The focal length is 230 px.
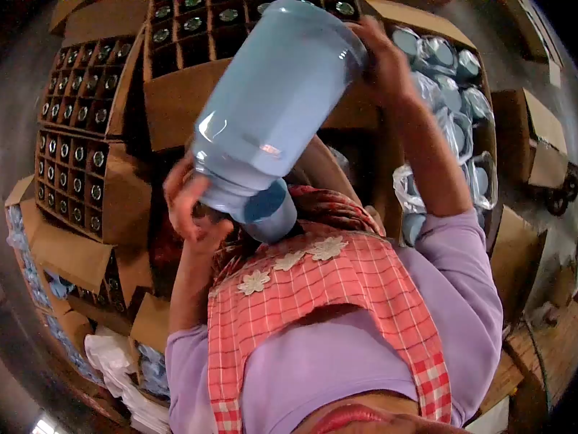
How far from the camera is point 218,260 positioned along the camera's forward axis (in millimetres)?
405

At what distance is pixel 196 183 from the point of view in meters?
0.23

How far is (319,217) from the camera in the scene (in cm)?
37.8

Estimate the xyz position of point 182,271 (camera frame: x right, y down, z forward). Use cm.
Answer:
(-16.3, 8.5, 30.9)

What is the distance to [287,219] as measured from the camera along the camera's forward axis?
351 mm

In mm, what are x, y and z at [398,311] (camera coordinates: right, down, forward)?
(104, 86, 178)

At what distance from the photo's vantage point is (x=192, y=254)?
0.29 m

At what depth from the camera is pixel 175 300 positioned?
1.022 ft

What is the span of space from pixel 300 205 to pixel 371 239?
147mm

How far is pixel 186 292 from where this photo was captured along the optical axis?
1.007 feet

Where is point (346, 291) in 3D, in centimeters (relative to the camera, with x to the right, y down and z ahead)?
(5.5, 6.9, 19.6)

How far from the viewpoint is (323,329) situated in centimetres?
19.8

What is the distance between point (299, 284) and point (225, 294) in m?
0.10

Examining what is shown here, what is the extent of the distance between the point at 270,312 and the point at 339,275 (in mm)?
78

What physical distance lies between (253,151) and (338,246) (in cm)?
13.7

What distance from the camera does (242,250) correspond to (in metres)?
0.40

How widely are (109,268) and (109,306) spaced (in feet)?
0.67
